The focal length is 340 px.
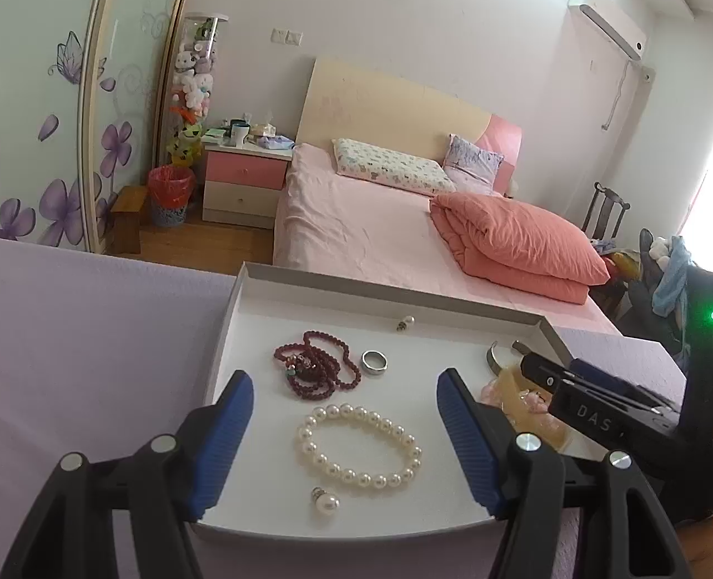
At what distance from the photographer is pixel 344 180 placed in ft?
5.142

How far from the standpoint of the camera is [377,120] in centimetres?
186.2

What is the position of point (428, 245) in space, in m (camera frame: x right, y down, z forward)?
(0.270, -0.165, 1.258)

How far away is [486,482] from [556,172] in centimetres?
292.2

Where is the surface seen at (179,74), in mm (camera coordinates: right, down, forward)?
(-940, -1158, 1379)

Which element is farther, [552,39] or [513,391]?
[552,39]

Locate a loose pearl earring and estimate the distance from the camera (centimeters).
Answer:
(324, 502), 16.2 centimeters

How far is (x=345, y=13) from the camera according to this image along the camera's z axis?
4.897ft

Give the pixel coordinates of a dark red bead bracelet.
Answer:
[315, 368]

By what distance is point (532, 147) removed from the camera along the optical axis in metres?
2.166

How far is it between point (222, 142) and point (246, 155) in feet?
0.502

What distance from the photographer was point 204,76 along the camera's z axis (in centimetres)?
144.3

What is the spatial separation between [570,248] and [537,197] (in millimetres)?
1555

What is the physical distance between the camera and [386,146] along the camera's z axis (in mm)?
1958

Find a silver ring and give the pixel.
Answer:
[374,361]

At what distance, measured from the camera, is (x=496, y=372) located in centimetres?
29.3

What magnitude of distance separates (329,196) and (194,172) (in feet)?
2.809

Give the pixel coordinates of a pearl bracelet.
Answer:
[306,443]

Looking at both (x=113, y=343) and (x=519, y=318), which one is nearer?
(x=113, y=343)

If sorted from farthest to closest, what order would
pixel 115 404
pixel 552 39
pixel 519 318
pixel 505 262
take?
pixel 552 39
pixel 505 262
pixel 519 318
pixel 115 404

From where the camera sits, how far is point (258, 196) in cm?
175.1
